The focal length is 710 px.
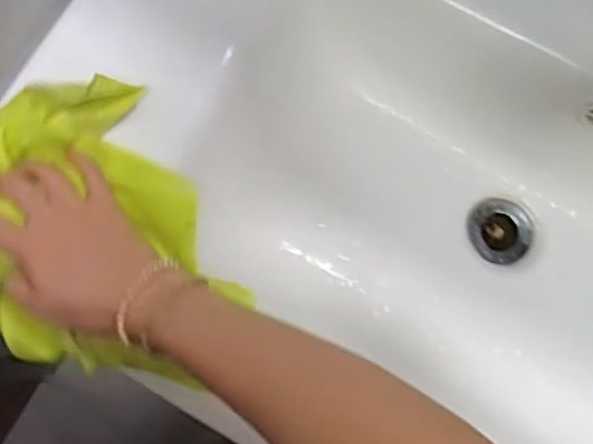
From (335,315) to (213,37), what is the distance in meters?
0.253

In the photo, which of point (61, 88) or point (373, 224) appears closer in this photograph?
point (61, 88)

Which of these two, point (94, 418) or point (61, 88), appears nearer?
point (61, 88)

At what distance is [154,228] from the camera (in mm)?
470

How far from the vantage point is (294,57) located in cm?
58.5

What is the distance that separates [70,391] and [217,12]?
932 millimetres

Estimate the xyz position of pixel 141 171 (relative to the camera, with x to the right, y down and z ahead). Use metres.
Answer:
(-0.109, -0.036, 0.485)

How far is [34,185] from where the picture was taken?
1.504 feet

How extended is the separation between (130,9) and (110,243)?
0.196 meters

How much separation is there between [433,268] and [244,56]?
256mm

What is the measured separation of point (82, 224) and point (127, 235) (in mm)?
31

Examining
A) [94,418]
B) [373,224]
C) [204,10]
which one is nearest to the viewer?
[204,10]

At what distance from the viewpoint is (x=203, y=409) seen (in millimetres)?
464

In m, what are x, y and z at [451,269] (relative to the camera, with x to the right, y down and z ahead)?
(0.136, 0.039, 0.659)

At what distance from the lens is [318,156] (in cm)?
62.2

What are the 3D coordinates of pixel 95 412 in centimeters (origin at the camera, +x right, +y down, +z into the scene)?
(-36.8, 33.8, 131.1)

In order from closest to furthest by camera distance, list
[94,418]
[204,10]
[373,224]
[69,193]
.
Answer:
[69,193]
[204,10]
[373,224]
[94,418]

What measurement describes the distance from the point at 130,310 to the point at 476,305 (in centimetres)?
34.9

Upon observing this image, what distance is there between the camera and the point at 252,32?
56.4cm

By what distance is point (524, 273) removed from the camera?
66.9 cm

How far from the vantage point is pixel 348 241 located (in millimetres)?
643

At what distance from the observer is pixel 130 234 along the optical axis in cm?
46.6

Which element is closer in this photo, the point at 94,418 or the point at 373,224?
the point at 373,224
